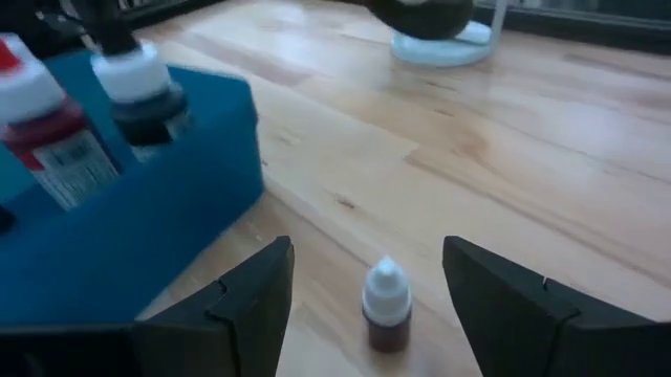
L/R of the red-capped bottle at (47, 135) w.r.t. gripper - left
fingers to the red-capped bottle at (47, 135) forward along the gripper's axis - 0.048 meters
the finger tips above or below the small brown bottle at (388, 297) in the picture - above
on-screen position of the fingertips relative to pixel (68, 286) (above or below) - above
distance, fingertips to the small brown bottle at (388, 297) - 0.020 meters
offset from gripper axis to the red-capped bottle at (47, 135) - left: 0.134 meters and up: 0.027 meters
